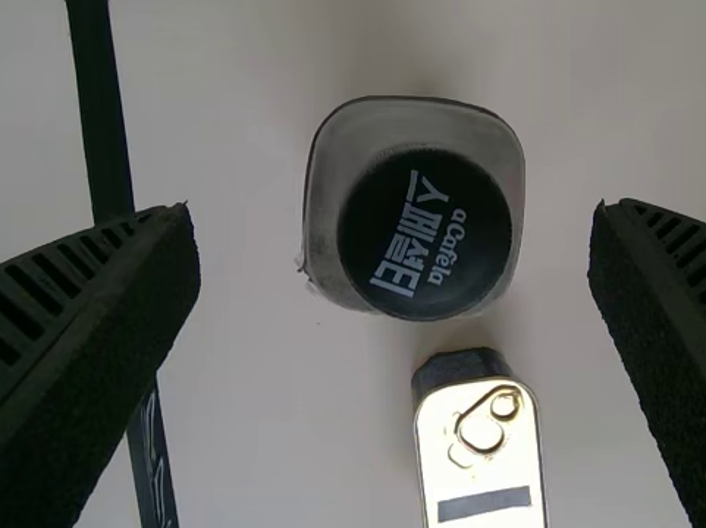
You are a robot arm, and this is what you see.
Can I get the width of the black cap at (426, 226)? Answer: roughly 3.8 cm
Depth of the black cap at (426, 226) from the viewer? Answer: roughly 12.6 cm
